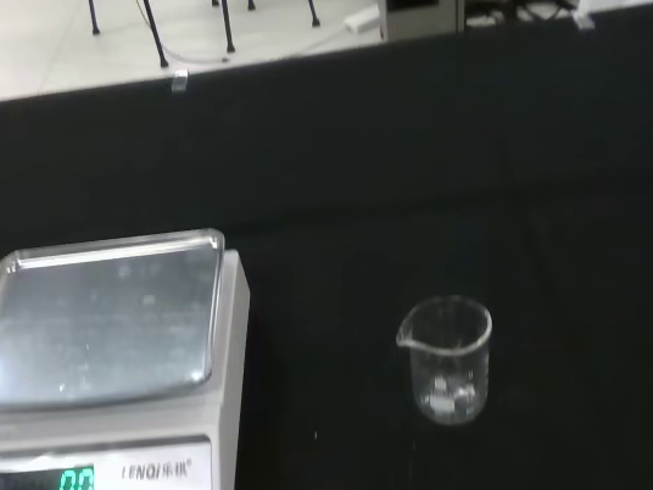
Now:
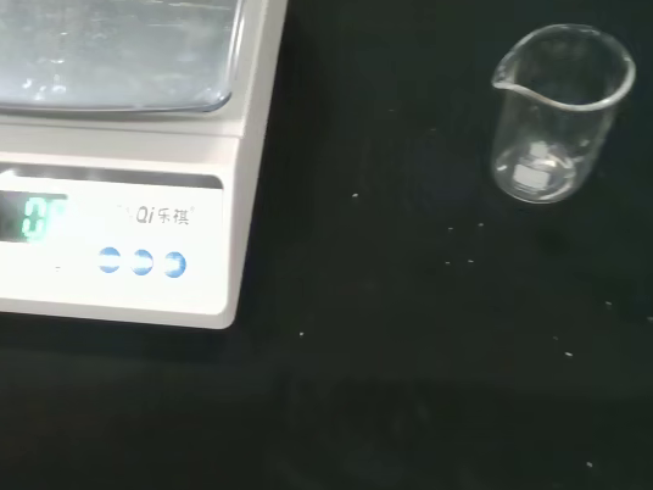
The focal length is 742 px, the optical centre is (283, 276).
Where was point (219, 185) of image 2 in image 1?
[208, 440]
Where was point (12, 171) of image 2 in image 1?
[49, 454]
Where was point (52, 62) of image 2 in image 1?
[80, 368]
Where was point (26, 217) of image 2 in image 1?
[61, 487]
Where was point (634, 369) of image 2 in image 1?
out of view
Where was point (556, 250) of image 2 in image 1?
[474, 459]
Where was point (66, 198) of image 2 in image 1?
[92, 468]
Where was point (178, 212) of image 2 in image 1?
[178, 467]
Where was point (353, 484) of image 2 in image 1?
out of view
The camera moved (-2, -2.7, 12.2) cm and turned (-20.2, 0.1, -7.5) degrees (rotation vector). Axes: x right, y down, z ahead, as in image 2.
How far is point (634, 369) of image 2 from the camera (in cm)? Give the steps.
In image 1: out of view, so can't triangulate
Estimated depth ~ 34.8 cm
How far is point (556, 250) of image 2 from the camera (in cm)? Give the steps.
In image 1: (474, 459)
Lens distortion: small
Without the rotation = (474, 459) rotated by (20.2, -0.1, 7.5) degrees = (459, 217)
Parallax in x = 459 - 556 = -97 px
Pixels from centre = 459 - 283 = 176 px
Depth = (focal length * move right - pixels from centre * move ahead) / parallax = (742 * (-2) - 176 * 12.2) / (-97) = (-1484 - 2147.2) / (-97) = -3631.2 / (-97) = 37.4 cm
